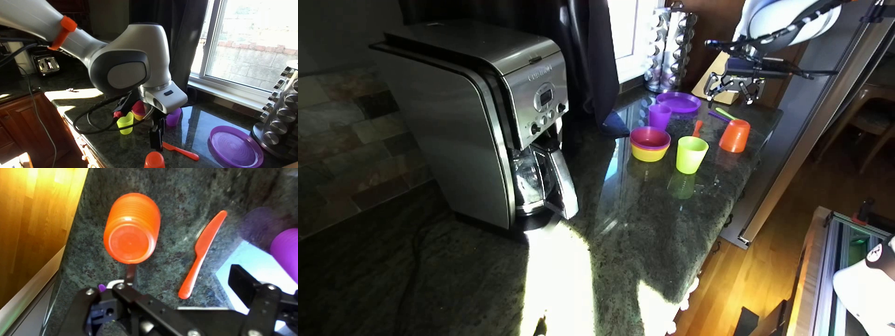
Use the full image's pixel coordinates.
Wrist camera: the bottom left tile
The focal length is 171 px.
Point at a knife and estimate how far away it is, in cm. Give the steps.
Pixel: (201, 249)
Endpoints: (179, 297), (219, 211)
Apparent size = sqrt((219 - 179)^2 + (297 - 211)^2) = 95 px
Physical size: about 16.9 cm
Distance = focal length * physical size / apparent size = 171 * 16.9 / 95 = 30.4 cm
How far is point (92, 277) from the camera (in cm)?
31.1
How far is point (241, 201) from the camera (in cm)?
24.5
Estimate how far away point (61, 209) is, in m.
1.197
